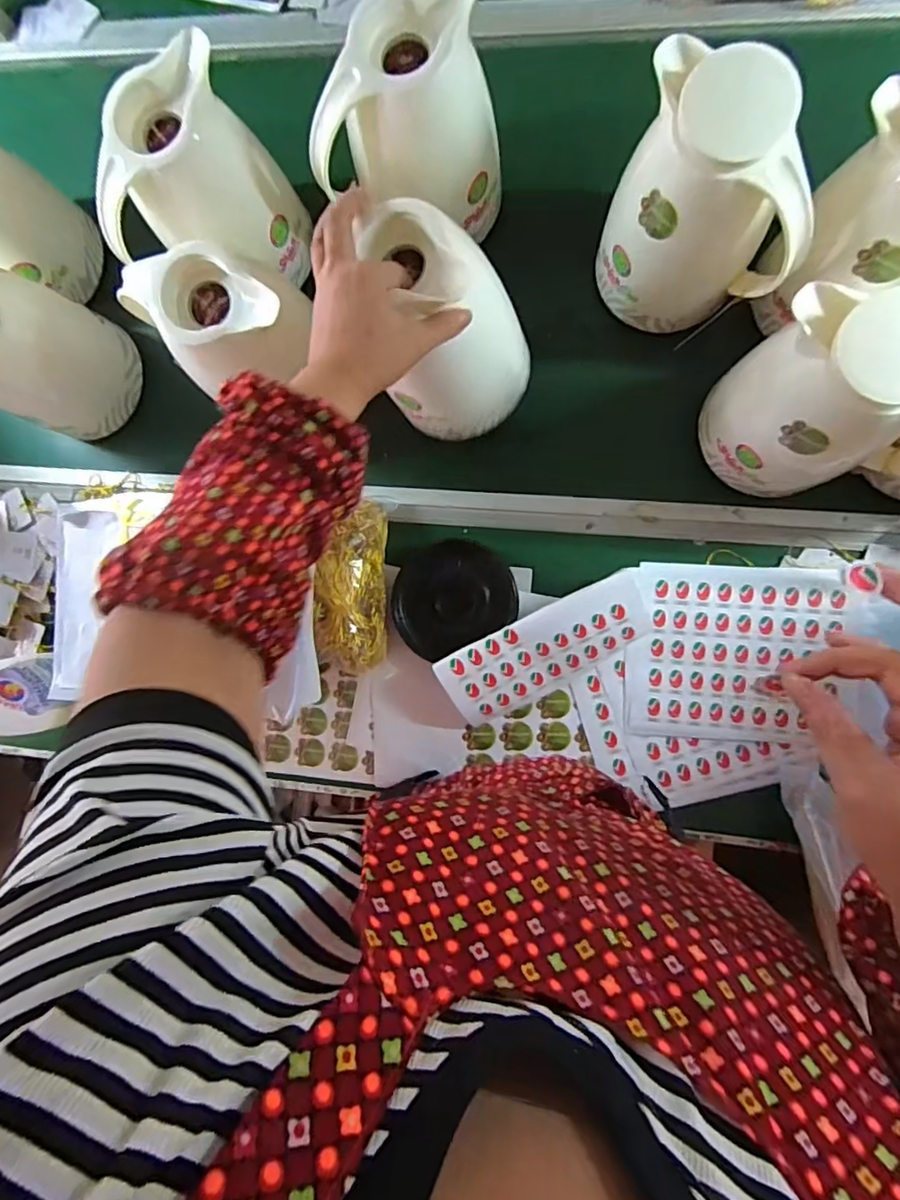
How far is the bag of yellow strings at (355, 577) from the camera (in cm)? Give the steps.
Opposite edges: (362, 500), (361, 673)
Physical size ~ 18.5 cm
Size in pixels = sqrt((362 - 361)**2 + (673 - 500)**2) = 173 px
Focal length ~ 560 px
Depth = focal length * physical size / size in pixels = 560 * 18.5 / 173 = 59.9 cm
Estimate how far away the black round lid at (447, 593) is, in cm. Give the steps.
Opposite edges: (393, 624), (508, 566)
Physical size ~ 14.3 cm
Size in pixels = sqrt((508 - 393)**2 + (624 - 566)**2) = 129 px
Depth = focal length * physical size / size in pixels = 560 * 14.3 / 129 = 62.1 cm
